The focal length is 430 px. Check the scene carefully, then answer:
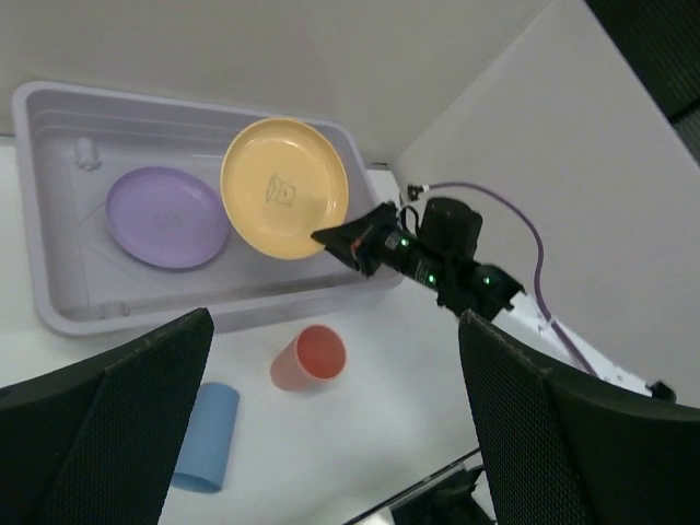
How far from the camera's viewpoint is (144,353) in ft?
0.33

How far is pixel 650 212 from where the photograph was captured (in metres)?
0.72

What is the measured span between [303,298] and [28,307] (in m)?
0.38

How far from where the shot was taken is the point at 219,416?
0.58 meters

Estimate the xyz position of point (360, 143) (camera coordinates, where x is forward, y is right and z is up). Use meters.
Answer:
(1.054, 0.025, 0.300)

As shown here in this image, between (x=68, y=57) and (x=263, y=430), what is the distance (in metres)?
0.62

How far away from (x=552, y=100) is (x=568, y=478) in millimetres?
909

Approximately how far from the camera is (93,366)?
92 millimetres

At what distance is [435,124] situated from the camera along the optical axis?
105.9 cm

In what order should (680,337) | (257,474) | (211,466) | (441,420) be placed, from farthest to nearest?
(441,420), (680,337), (257,474), (211,466)

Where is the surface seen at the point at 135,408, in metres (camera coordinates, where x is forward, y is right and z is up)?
(0.096, -0.048, -0.032)

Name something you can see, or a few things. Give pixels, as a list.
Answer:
- bin (66, 317)

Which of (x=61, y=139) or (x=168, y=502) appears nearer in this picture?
(x=168, y=502)

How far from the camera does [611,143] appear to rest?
754mm

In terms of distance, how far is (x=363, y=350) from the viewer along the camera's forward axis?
2.766 ft

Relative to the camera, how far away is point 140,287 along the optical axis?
2.192ft

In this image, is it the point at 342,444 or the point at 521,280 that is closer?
the point at 342,444

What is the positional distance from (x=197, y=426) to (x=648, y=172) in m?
0.81
